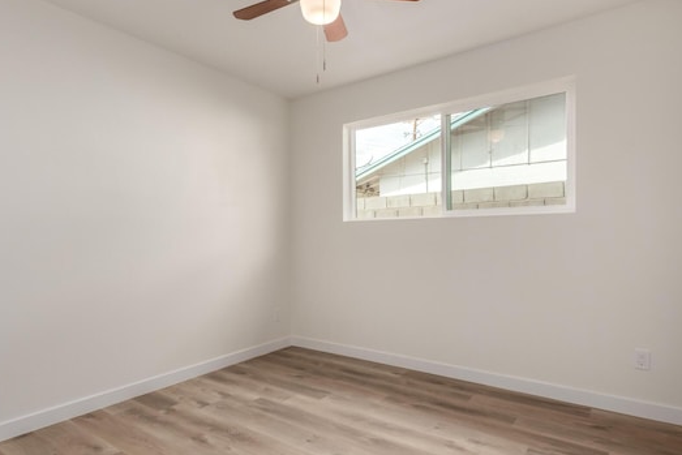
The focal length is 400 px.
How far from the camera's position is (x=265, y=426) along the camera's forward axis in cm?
236

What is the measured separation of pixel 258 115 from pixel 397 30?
63.9 inches

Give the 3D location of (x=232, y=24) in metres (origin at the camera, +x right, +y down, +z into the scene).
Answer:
(-0.74, -1.39, 2.74)

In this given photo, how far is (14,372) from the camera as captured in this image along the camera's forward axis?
2207mm

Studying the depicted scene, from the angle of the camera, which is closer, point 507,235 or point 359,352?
point 507,235

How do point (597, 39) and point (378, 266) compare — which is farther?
point (378, 266)

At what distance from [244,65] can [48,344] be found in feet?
8.32

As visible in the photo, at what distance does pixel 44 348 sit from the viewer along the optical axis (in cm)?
233

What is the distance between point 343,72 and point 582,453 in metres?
3.17

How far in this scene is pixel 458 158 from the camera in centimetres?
337

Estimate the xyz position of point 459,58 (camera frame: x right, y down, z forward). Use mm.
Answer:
(930, -1336, 3245)

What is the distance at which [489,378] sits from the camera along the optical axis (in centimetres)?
306

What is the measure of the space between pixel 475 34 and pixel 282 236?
8.14 ft

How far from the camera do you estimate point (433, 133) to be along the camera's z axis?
138 inches

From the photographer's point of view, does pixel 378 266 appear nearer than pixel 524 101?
No

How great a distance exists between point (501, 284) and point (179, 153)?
269 cm

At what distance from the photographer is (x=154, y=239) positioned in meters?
2.95

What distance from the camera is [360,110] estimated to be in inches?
150

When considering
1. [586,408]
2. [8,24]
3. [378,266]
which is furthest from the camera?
[378,266]

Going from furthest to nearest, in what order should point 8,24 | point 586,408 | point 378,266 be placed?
point 378,266
point 586,408
point 8,24

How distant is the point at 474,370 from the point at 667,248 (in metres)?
1.49

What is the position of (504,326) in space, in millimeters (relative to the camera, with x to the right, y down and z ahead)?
(1200, 736, 3015)

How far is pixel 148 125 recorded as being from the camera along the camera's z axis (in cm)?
294
